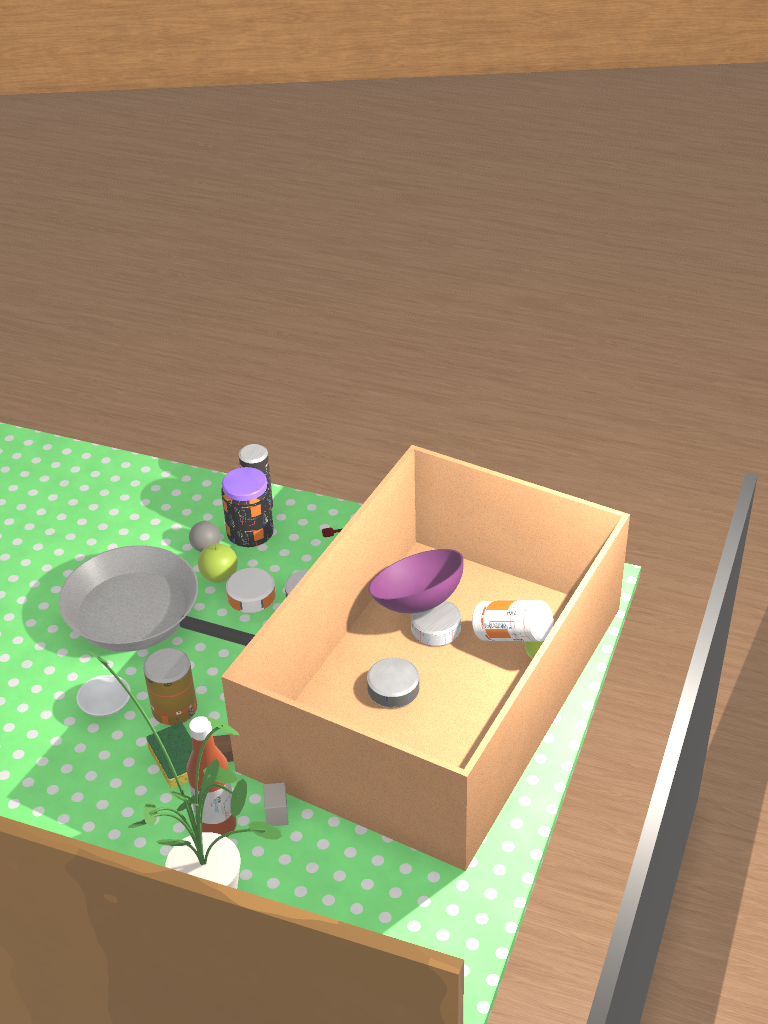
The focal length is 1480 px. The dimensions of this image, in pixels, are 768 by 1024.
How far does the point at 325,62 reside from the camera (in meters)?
5.425

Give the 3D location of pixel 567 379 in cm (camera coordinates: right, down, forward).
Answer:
(50.4, -36.4, 406.8)

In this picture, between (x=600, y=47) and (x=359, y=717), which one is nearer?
(x=359, y=717)

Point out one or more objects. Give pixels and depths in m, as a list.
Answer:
- can [393,682]: 2.393 m

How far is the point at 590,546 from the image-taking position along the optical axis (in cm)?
248.2

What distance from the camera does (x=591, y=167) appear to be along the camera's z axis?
4940 mm

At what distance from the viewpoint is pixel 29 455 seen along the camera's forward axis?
2912 millimetres

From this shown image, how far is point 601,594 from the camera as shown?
2.400 metres

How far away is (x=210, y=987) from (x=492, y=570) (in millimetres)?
994

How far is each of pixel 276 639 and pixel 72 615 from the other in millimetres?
463

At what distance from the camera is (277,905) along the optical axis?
171.6 centimetres

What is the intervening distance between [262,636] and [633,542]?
5.121 feet

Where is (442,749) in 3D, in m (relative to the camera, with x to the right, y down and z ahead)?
(0.092, 0.374, 2.332)

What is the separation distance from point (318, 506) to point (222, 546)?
0.243 meters

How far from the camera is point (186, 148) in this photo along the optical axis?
201.34 inches

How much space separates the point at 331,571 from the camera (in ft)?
7.835

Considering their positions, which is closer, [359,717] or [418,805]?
[418,805]

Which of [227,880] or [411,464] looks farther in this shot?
[411,464]
